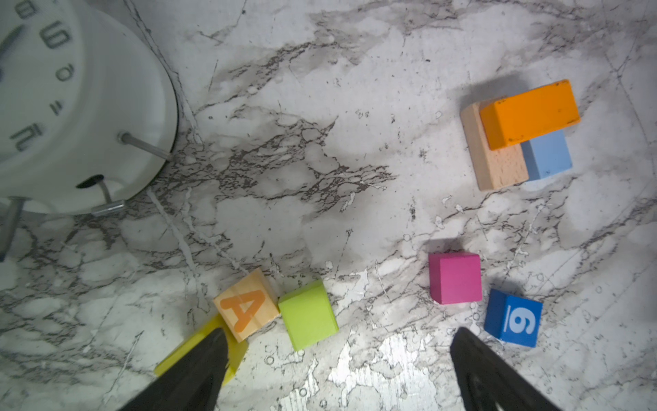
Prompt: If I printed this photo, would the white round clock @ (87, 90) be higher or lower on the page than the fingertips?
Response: Higher

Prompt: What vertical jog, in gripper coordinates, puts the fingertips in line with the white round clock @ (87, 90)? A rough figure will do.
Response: Up by 3 in

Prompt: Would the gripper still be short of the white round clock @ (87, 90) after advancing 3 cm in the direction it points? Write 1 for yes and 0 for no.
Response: 1

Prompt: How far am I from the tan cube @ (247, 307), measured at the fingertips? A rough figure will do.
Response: 3 in

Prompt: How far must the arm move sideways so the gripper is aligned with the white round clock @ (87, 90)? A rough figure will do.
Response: Left by 4 in

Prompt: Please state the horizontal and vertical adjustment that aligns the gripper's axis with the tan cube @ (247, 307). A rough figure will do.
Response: Left by 2 in; down by 1 in

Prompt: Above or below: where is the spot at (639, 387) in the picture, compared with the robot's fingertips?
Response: Below

